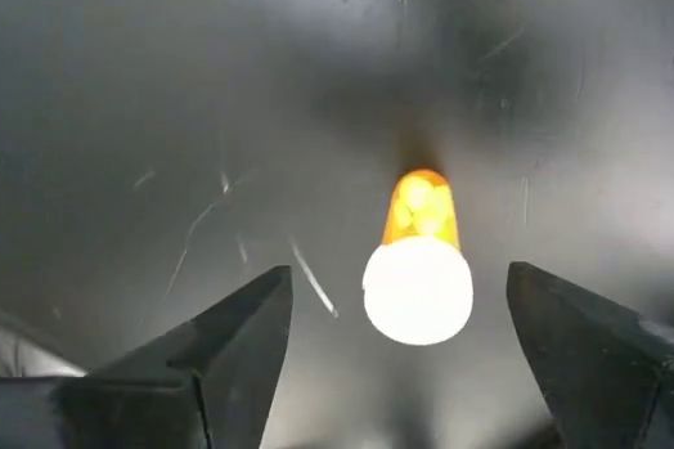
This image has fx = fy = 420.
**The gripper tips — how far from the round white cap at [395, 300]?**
0.8 centimetres

